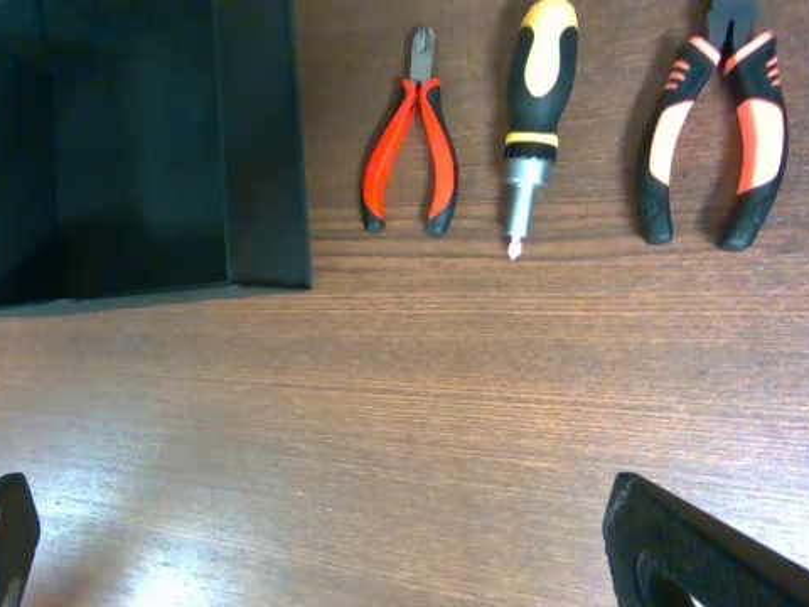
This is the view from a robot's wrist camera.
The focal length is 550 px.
hmm, the box at x=127, y=182... left of my hand or right?
Left, that's it.
Along the gripper's axis, how far is the pliers at x=749, y=73 ahead of the jaws?
17.9 centimeters in the pointing direction.
How deep is the box at x=127, y=182 relative to the fingertips, in the gripper's pointing direction?
About 30.3 centimeters, forward only.
Is the pliers at x=749, y=73 located on the left relative to the gripper in this image? Write 1 for yes and 0 for no.
0
